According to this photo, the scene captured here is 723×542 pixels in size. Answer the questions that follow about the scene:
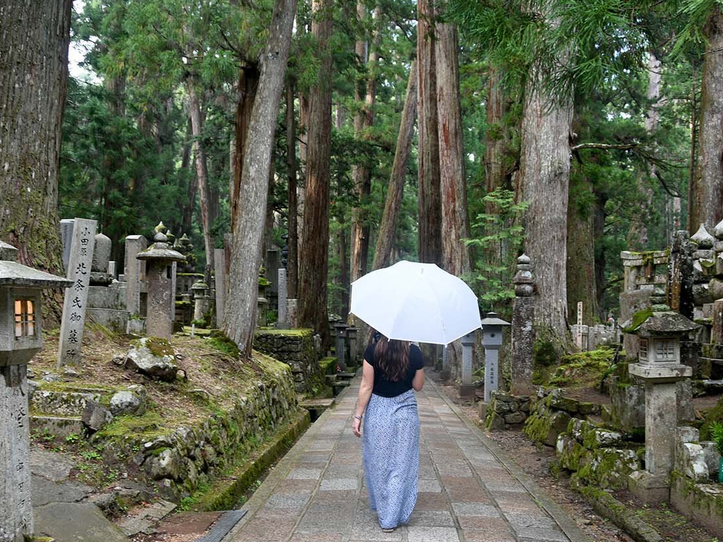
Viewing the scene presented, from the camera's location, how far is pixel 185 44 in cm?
1199

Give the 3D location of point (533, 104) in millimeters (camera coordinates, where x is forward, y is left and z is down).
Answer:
(12855, -3305, -3201)

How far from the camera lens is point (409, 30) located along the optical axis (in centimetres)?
2487

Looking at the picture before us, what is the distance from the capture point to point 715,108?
1622cm

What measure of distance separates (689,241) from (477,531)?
5215mm

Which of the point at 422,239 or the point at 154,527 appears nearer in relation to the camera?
the point at 154,527

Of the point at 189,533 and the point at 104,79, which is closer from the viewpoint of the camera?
the point at 189,533

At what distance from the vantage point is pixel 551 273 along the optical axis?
1262 centimetres

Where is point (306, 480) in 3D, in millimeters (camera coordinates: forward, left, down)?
(6405, 532, 2014)

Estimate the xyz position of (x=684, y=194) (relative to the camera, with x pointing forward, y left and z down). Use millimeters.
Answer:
(33660, -16319, -3855)

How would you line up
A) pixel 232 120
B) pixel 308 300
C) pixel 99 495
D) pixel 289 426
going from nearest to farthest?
pixel 99 495
pixel 289 426
pixel 308 300
pixel 232 120

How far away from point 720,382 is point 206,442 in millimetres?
5963

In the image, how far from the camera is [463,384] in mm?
14649

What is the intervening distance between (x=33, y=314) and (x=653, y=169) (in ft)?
98.2

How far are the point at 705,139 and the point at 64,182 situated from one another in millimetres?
17693

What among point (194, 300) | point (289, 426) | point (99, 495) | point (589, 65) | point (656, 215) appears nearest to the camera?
point (99, 495)

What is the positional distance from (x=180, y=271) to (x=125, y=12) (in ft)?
22.6

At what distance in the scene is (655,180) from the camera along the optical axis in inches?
1023

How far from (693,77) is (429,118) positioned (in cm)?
1056

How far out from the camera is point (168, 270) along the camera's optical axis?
9.29m

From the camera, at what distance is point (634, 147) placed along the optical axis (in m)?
15.2

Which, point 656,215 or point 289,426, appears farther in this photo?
point 656,215

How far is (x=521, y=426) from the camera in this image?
33.5ft
